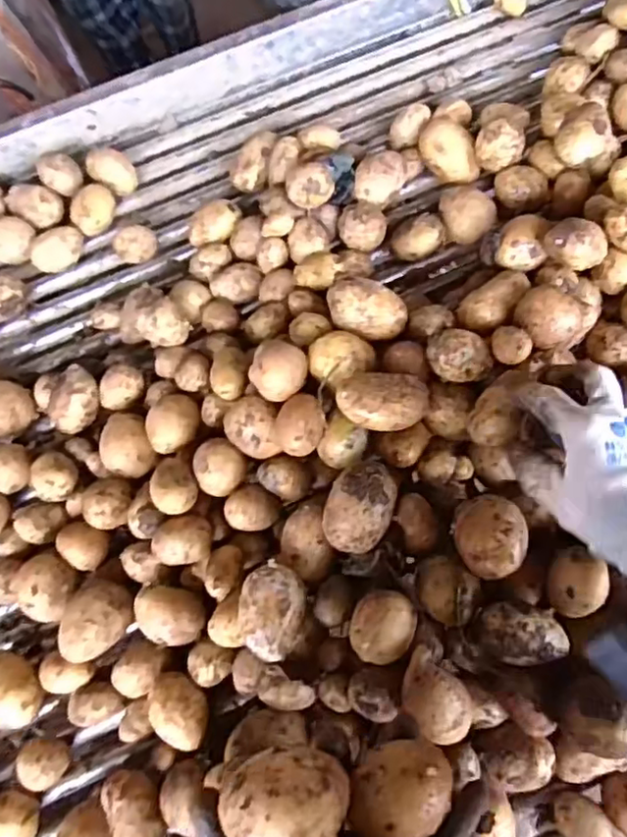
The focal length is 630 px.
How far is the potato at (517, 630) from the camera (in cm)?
44.0
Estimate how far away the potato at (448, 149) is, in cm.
63.5
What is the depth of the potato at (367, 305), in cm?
54.3
